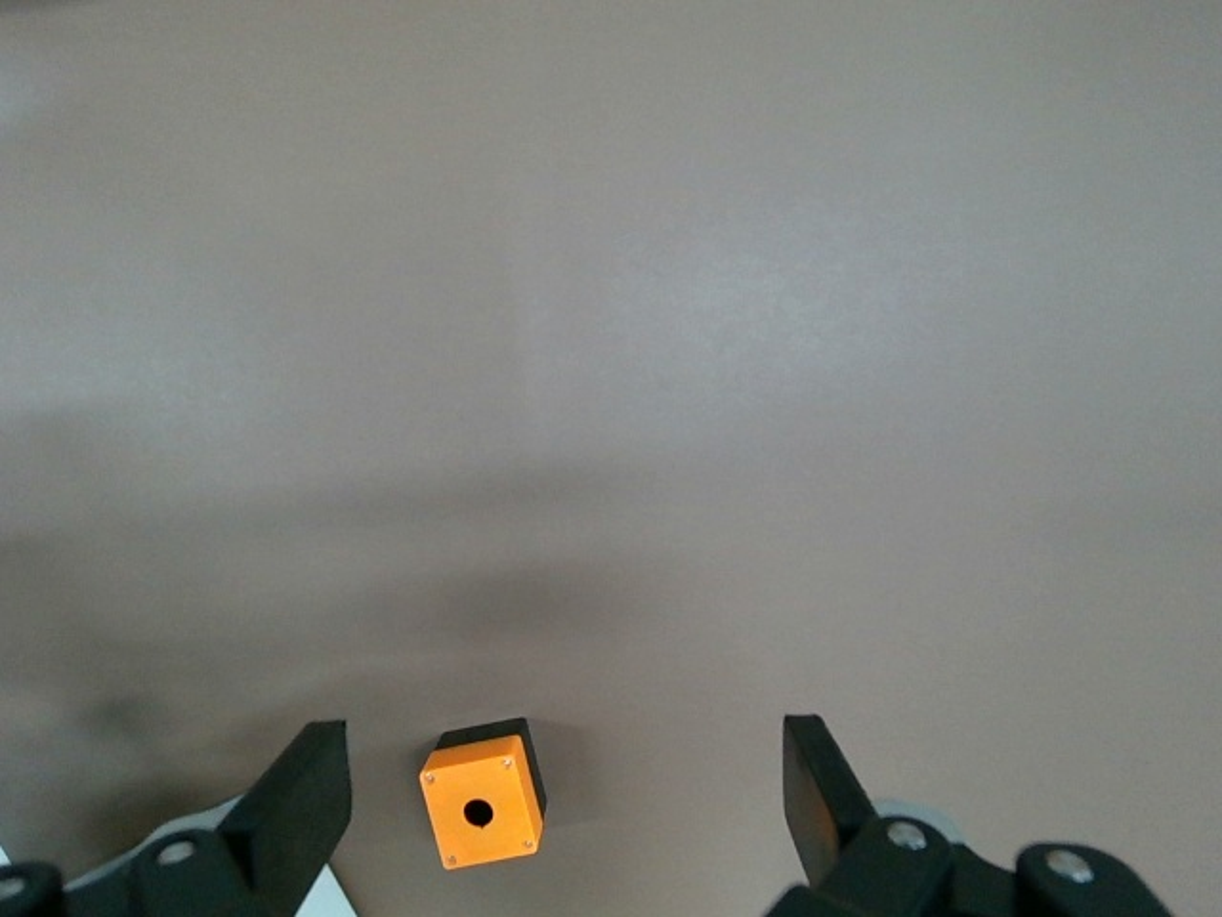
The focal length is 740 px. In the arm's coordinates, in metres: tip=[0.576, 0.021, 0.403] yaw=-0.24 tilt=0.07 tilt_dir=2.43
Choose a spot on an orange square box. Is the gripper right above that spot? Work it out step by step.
Orange square box: at (484, 791)
Where the gripper would land: (628, 494)
Gap right in the image: about -0.103 m
Gap up in the image: about -0.207 m
Image right, in the arm's axes = (cos(yaw), sin(yaw)) = (cos(-0.24), sin(-0.24)) = (0.971, -0.238)
Image up, in the arm's axes = (-sin(yaw), cos(yaw)) = (0.238, 0.971)
Move = gap right * image right + gap up * image up = -0.103 * (0.971, -0.238) + (-0.207) * (0.238, 0.971) = (-0.149, -0.176) m
Goal = tip + move = (0.576, 0.021) + (-0.149, -0.176) = (0.427, -0.155) m
Length of the move = sqrt((-0.149)^2 + (-0.176)^2) = 0.231 m
Lined up (within 0.02 m)? 0.231 >= 0.02, so no
